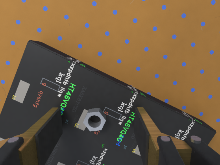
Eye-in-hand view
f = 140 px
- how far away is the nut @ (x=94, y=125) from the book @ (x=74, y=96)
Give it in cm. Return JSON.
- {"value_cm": 2.9}
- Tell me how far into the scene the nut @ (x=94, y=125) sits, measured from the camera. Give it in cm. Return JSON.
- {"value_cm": 12.2}
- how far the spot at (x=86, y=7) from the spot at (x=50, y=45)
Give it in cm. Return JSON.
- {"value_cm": 4.7}
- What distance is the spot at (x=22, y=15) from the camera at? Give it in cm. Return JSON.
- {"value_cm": 12.8}
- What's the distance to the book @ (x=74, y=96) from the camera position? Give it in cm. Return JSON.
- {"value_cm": 12.1}
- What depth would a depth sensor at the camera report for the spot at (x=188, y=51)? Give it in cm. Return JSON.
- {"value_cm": 13.4}
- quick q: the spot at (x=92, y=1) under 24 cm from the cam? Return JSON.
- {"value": true}
